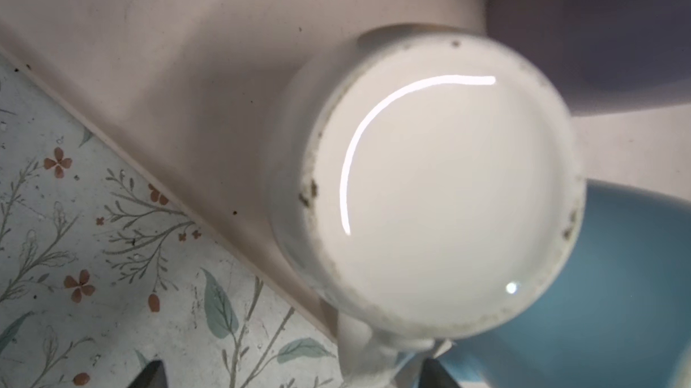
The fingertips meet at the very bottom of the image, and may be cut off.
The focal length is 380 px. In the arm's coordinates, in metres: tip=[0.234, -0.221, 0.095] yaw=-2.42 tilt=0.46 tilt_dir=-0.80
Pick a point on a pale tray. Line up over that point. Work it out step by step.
Pale tray: at (130, 0)
Where the gripper would land: (294, 279)
Error right in the image ≈ -0.073 m
Error up in the image ≈ 0.118 m
Image right, in the arm's axes = (cos(yaw), sin(yaw)) = (cos(-2.42), sin(-2.42)) = (-0.751, -0.661)
Image up, in the arm's axes = (-sin(yaw), cos(yaw)) = (0.661, -0.751)
Move = error right · image right + error up · image up = -0.073 · (-0.751, -0.661) + 0.118 · (0.661, -0.751) = (0.133, -0.040) m
Goal = tip + move = (0.234, -0.221) + (0.133, -0.040) = (0.367, -0.261) m
Distance to move = √(0.133² + (-0.040)²) = 0.139 m
Already lined up (within 0.02 m)? 0.139 ≥ 0.02, so no
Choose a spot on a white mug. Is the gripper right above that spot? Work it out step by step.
White mug: at (440, 190)
Where the gripper would land: (294, 279)
Error right in the image ≈ 0.028 m
Error up in the image ≈ 0.046 m
Image right, in the arm's axes = (cos(yaw), sin(yaw)) = (cos(-2.42), sin(-2.42)) = (-0.751, -0.661)
Image up, in the arm's axes = (-sin(yaw), cos(yaw)) = (0.661, -0.751)
Move = error right · image right + error up · image up = 0.028 · (-0.751, -0.661) + 0.046 · (0.661, -0.751) = (0.009, -0.053) m
Goal = tip + move = (0.234, -0.221) + (0.009, -0.053) = (0.243, -0.274) m
Distance to move = √(0.009² + (-0.053)²) = 0.054 m
Lined up (within 0.02 m)? 0.054 ≥ 0.02, so no
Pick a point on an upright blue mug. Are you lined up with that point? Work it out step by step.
Upright blue mug: at (630, 323)
Where the gripper would land: (294, 279)
Error right in the image ≈ 0.071 m
Error up in the image ≈ 0.019 m, ignoring height (the point only appears below the landing spot because of the viewpoint)
Image right, in the arm's axes = (cos(yaw), sin(yaw)) = (cos(-2.42), sin(-2.42)) = (-0.751, -0.661)
Image up, in the arm's axes = (-sin(yaw), cos(yaw)) = (0.661, -0.751)
Move = error right · image right + error up · image up = 0.071 · (-0.751, -0.661) + 0.019 · (0.661, -0.751) = (-0.041, -0.061) m
Goal = tip + move = (0.234, -0.221) + (-0.041, -0.061) = (0.193, -0.282) m
Distance to move = √((-0.041)² + (-0.061)²) = 0.073 m
Lined up (within 0.02 m)? 0.073 ≥ 0.02, so no
